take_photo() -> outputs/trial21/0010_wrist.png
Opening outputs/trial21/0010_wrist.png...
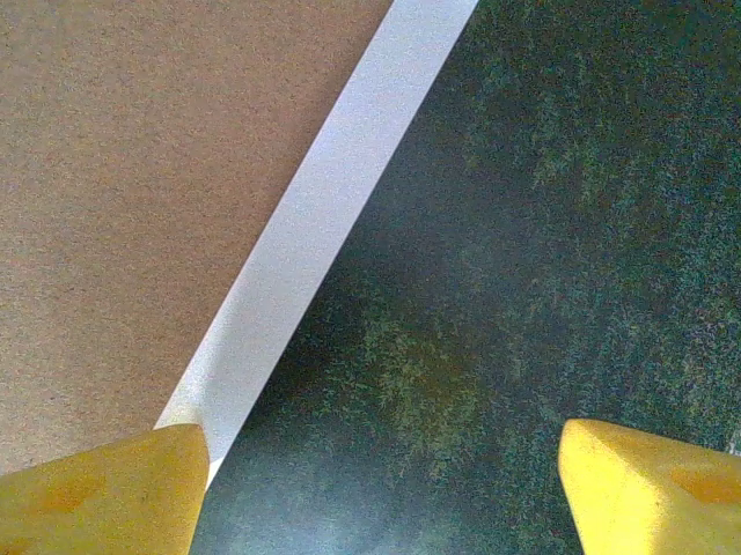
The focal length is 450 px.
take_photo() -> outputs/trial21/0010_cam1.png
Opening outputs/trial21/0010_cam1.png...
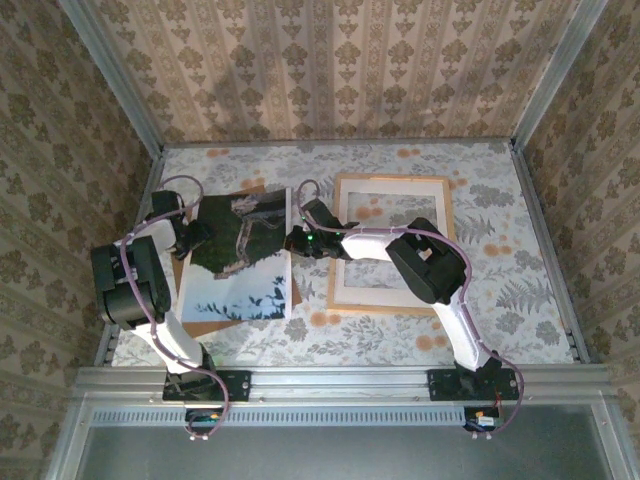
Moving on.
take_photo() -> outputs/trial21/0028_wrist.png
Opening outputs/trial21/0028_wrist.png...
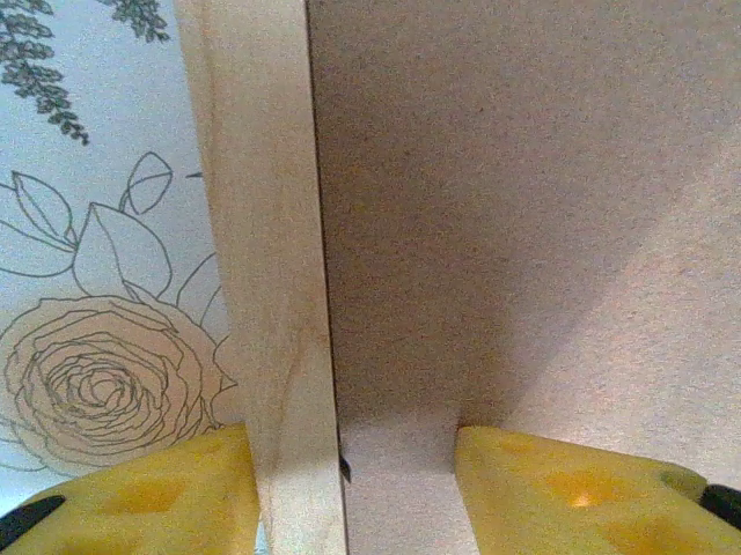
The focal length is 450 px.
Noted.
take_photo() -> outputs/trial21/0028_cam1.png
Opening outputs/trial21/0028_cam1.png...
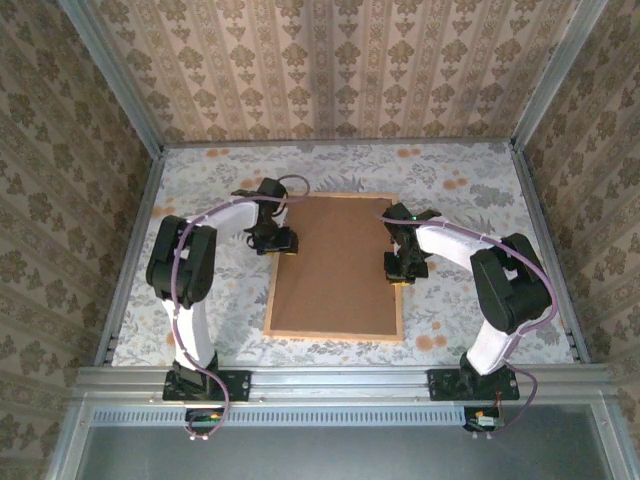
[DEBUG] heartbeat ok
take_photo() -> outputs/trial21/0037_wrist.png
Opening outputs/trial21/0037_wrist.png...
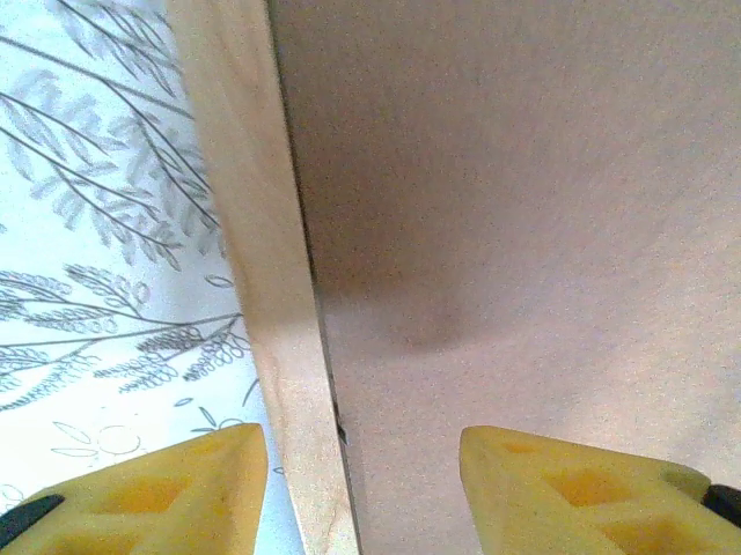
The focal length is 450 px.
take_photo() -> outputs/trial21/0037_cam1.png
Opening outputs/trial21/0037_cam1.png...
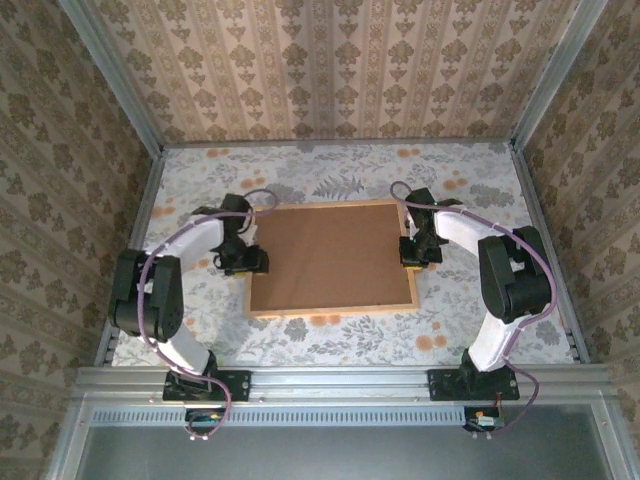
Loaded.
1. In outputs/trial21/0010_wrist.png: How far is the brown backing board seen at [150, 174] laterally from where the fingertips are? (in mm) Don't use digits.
Forty-seven millimetres left
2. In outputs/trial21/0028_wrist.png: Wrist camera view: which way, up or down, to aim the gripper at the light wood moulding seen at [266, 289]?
Up
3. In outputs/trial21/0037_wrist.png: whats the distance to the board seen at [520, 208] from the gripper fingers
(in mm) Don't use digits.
Fifty-nine millimetres
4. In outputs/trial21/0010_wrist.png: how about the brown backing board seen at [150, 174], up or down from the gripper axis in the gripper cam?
Up
